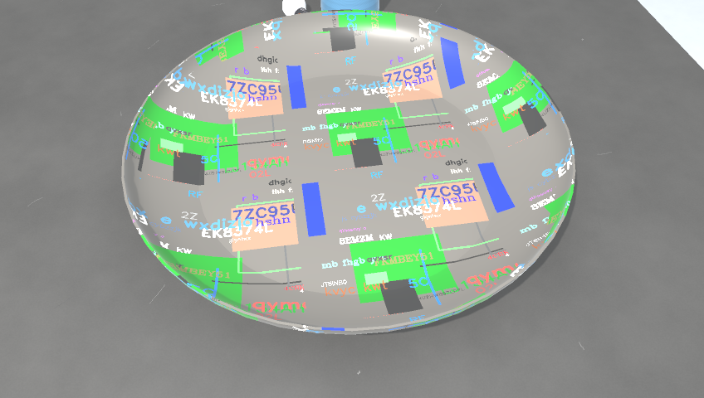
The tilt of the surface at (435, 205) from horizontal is 0°.
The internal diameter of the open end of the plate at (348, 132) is 27.5 cm.
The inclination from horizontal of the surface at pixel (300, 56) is 28°.
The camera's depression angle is 49°.
